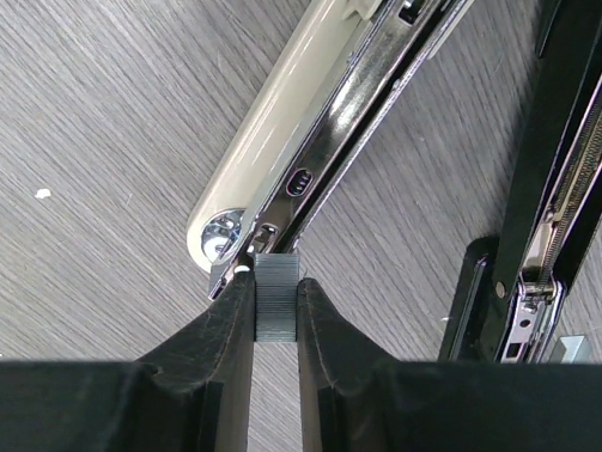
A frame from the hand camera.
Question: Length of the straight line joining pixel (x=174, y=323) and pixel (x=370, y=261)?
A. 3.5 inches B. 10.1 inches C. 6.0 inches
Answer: A

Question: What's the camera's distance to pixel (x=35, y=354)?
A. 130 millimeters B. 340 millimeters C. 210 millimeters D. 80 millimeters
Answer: C

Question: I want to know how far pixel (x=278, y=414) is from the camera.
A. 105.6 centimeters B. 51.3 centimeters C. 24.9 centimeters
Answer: C

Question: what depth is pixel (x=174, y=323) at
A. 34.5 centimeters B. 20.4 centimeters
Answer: B

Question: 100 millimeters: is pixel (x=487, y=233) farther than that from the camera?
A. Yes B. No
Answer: A

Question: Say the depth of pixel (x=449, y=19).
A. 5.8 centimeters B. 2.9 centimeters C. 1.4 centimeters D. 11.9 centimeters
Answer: D

